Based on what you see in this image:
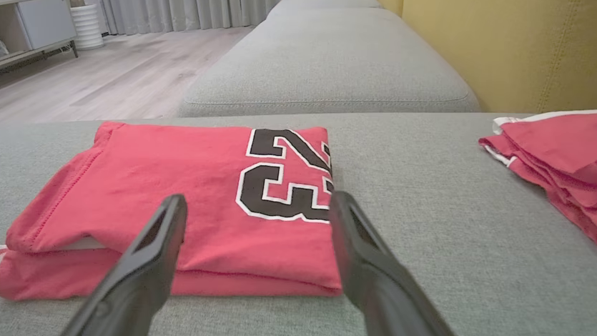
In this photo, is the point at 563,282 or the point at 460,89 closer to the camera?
the point at 563,282

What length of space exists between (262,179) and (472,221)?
0.145m

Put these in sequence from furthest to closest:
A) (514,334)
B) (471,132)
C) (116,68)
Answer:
(116,68) → (471,132) → (514,334)

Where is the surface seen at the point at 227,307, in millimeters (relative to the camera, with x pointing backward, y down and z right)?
(-191, 78, -39)

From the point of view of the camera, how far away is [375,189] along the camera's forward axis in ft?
0.926

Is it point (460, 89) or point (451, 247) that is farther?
point (460, 89)

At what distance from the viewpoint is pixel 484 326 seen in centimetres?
18.7

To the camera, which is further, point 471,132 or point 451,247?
point 471,132

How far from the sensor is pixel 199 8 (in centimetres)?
350.6

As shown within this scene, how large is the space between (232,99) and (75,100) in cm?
156.2

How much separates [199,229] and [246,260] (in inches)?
1.47

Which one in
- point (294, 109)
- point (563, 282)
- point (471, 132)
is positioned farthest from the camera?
point (294, 109)

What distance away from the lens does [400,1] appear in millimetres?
1541

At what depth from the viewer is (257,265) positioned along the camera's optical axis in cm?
19.0

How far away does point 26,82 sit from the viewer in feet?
6.906

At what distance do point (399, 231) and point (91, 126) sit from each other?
1.324 ft

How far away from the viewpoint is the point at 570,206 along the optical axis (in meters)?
0.258

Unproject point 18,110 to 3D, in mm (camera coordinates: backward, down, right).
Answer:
(-1655, -304, -1457)

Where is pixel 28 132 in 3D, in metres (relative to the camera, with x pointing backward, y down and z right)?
(-0.428, -0.048, -0.360)

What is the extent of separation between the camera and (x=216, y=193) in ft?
0.740

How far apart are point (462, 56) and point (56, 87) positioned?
2.188m

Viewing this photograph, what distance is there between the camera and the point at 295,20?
1.177m

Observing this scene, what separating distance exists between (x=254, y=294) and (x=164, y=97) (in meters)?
1.711
